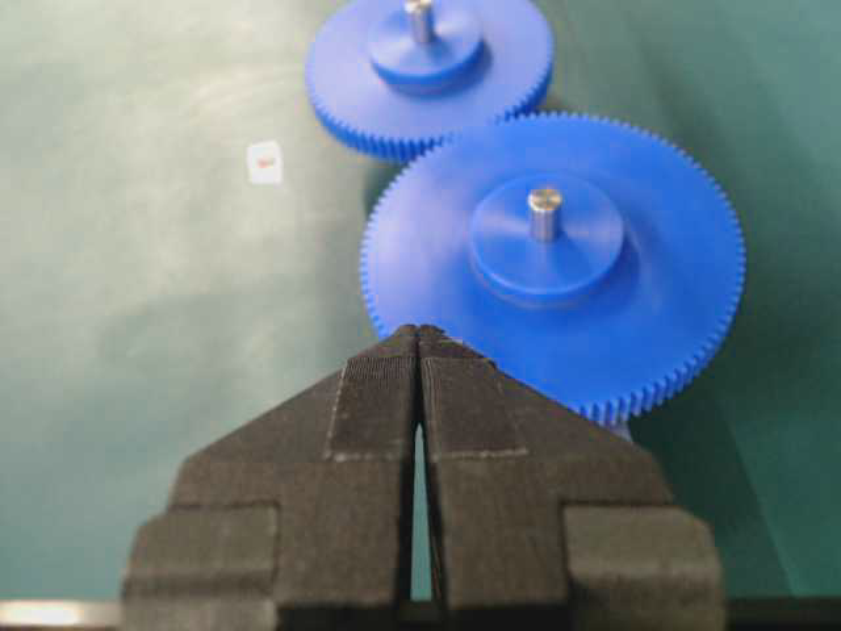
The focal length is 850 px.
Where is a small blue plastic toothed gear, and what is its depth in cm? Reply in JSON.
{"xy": [404, 75], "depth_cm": 38.0}
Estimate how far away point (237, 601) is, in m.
0.077
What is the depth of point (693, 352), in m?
0.298
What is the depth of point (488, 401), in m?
0.112
